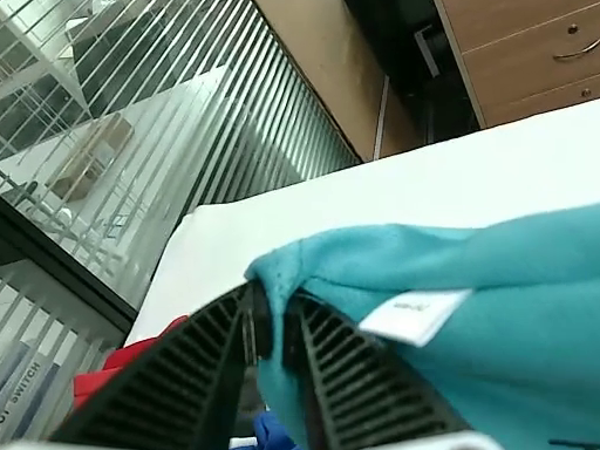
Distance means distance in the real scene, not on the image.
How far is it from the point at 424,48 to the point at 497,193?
184.6 centimetres

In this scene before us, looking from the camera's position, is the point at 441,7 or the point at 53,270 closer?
the point at 53,270

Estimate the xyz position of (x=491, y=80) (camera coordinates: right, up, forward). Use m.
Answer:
(0.515, 0.389, 1.412)

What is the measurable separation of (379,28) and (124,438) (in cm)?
221.2

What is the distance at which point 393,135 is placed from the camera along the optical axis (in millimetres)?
1794

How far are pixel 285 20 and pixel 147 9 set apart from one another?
48.8 cm

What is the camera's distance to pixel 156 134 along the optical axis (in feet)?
3.07

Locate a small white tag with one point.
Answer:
(415, 316)

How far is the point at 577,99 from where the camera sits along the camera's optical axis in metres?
1.39

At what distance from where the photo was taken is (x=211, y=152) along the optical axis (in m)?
1.03

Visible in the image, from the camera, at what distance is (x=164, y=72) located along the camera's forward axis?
3.326 feet

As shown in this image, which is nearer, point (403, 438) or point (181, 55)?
point (403, 438)

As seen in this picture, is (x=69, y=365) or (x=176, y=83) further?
(x=176, y=83)

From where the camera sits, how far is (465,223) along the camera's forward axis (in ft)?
1.72

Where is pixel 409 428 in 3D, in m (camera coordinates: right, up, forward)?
(0.017, -0.032, 0.083)

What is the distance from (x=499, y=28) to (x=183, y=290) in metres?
1.06

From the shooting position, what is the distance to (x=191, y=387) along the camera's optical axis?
9.4cm

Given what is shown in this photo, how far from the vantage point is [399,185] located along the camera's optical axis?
613 millimetres
